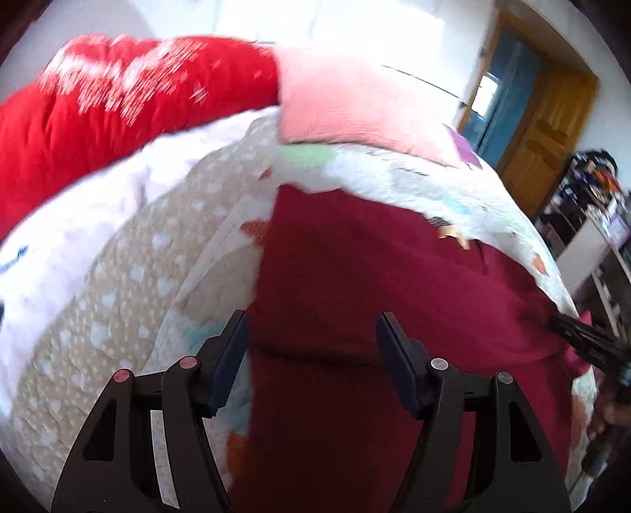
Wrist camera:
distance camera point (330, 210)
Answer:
Close to 21 cm.
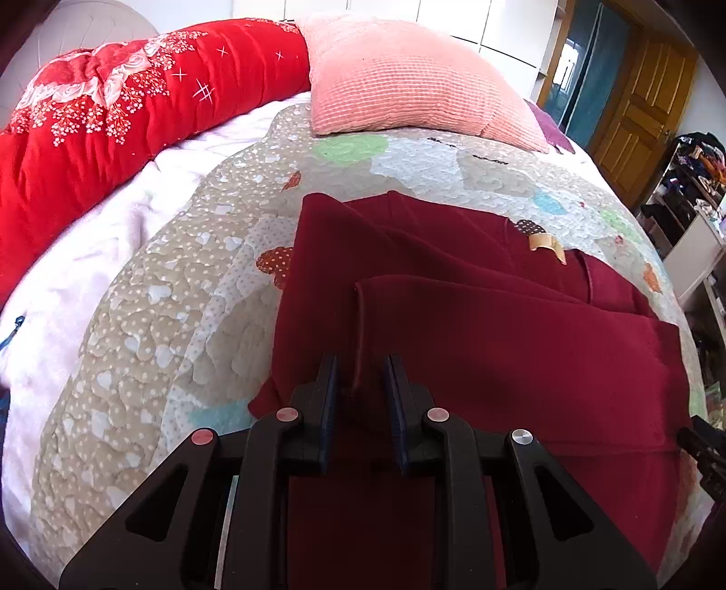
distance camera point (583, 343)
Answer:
Close to 15 cm.
